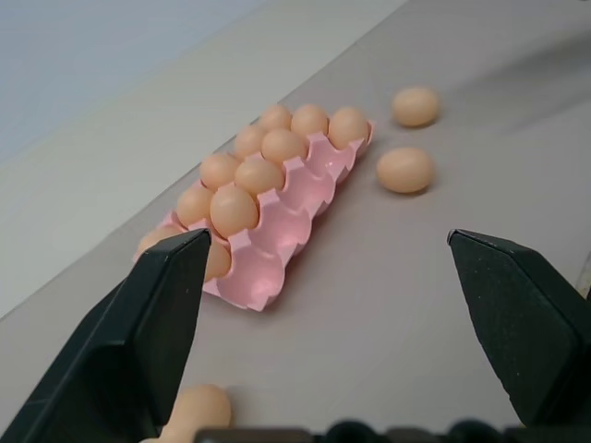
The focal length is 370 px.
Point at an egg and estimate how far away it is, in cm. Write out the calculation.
Pixel: (404, 170)
Edge pixels: (376, 173), (434, 167)
Size in the image = √((434 − 376)² + (173 − 167)²) = 58 px
True size ≈ 4.5 cm
Distance from the camera = focal length × true size / size in the image = 370 × 4.5 / 58 = 28.7 cm
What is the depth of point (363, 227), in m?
0.293
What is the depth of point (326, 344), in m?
0.230
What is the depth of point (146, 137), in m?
0.523
